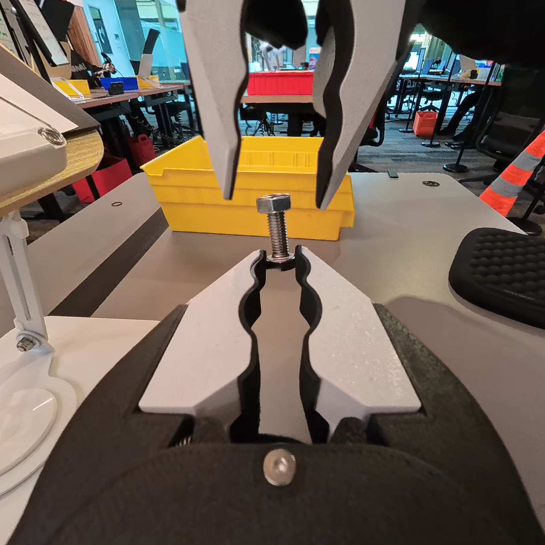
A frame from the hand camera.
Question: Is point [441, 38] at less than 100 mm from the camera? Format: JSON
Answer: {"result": false}

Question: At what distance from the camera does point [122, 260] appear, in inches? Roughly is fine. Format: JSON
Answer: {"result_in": 15}

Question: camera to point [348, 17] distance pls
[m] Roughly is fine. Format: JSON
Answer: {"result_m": 0.10}

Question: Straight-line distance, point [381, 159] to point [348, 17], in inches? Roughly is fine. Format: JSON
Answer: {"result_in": 142}

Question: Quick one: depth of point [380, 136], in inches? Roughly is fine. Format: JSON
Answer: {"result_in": 87}

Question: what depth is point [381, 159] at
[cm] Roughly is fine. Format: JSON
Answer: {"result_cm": 322}

